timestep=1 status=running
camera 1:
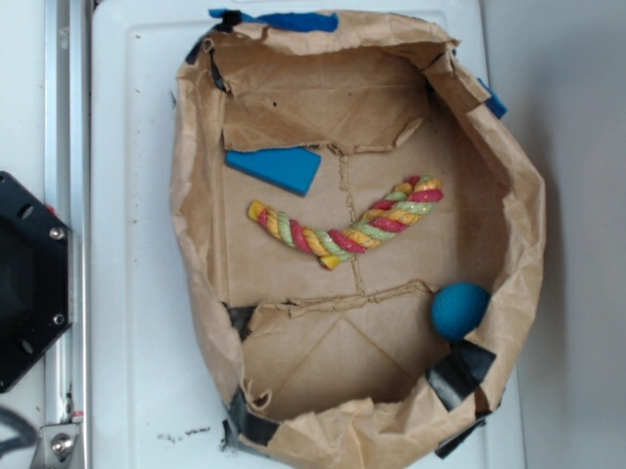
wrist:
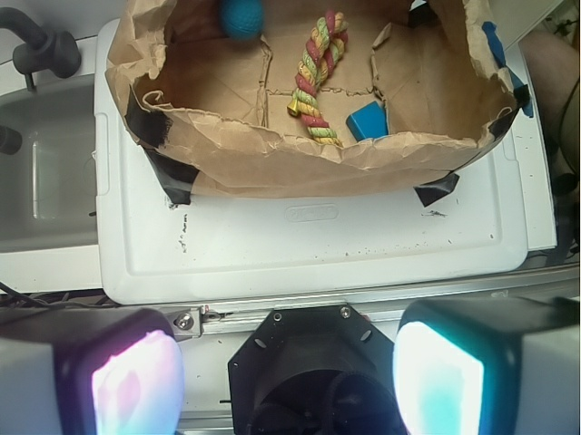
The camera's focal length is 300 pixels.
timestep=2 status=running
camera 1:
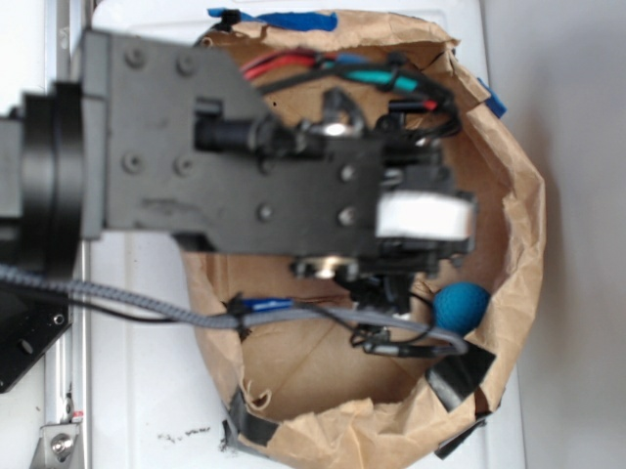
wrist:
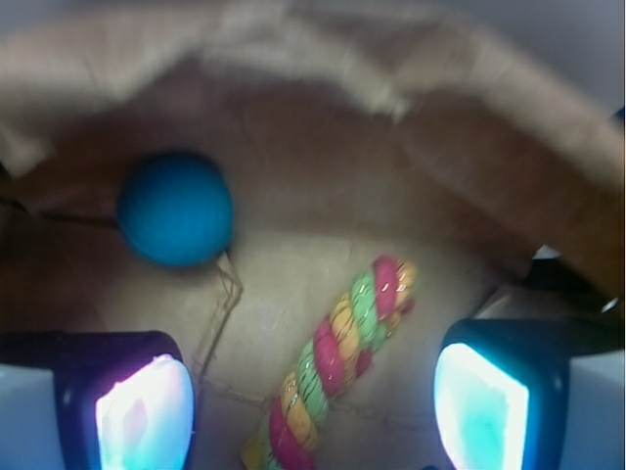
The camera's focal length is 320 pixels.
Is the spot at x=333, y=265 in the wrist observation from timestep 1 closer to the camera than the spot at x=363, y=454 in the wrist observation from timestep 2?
nope
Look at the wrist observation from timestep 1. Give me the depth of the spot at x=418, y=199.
269 millimeters
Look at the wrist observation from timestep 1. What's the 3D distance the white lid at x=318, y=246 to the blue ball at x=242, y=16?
210 millimeters
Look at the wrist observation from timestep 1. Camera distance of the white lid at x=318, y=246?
270 millimeters
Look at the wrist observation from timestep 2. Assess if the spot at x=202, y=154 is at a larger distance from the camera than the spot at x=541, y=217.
yep
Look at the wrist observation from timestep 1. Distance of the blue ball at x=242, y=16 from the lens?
248 millimeters
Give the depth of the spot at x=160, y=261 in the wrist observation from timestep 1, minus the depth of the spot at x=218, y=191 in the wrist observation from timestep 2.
157 millimeters
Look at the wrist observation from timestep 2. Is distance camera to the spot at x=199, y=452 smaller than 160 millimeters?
yep
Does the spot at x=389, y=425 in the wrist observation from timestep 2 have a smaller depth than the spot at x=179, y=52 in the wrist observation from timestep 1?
yep
